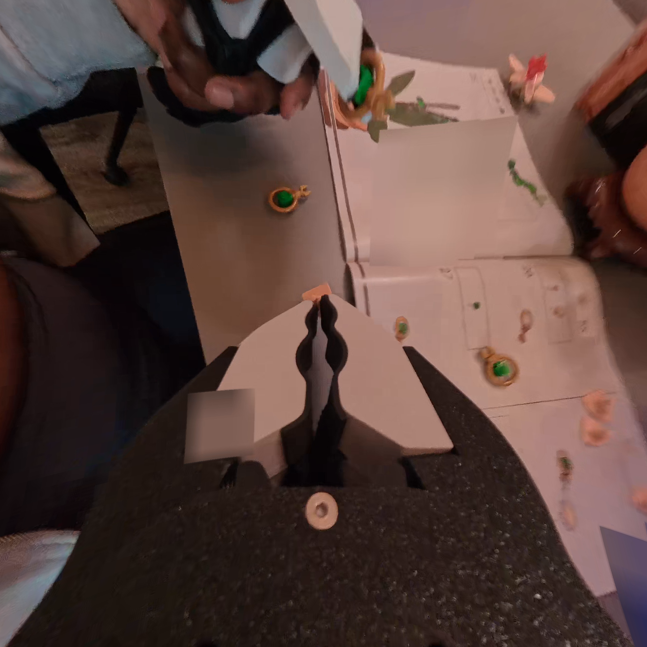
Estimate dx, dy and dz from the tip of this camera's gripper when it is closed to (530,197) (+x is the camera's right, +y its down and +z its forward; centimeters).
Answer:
(16.6, -9.0, 7.3)

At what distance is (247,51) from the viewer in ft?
0.393

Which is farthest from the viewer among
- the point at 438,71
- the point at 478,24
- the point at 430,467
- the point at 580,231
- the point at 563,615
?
the point at 478,24

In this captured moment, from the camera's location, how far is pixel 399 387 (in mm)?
79

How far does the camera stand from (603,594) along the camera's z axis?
0.141m

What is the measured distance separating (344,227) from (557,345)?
16.1cm

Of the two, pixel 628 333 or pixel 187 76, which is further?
pixel 628 333

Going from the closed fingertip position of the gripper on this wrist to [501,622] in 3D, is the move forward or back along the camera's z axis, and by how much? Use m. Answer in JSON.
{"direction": "back", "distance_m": 0.105}

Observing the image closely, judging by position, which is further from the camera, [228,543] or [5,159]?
[5,159]

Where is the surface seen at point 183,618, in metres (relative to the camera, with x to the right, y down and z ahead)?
(-0.020, 0.041, 0.038)

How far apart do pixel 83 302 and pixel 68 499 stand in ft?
0.453

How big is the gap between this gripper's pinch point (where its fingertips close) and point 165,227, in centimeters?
25.5

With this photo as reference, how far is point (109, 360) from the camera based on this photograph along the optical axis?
0.210 meters

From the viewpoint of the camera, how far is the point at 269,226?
0.173 m

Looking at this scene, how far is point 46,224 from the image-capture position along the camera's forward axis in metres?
0.243

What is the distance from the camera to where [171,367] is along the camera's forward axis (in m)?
0.264

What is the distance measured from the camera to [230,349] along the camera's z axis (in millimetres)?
93

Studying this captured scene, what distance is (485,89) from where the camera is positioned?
24.8 cm

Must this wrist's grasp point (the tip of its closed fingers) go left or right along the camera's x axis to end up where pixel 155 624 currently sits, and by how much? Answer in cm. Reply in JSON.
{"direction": "left", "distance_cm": 2.2}

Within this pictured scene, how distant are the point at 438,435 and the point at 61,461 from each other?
0.226 metres

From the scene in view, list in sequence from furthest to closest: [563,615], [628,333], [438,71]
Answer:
1. [438,71]
2. [628,333]
3. [563,615]

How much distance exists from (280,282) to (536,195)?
0.219 metres

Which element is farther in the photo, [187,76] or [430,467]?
[187,76]

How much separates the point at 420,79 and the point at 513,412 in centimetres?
27.9

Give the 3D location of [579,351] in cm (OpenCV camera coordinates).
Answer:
(17.1, 1.9, 18.2)

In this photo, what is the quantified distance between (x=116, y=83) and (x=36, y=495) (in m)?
0.298

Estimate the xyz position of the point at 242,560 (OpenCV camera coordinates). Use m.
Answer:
(-0.013, 0.038, 0.043)
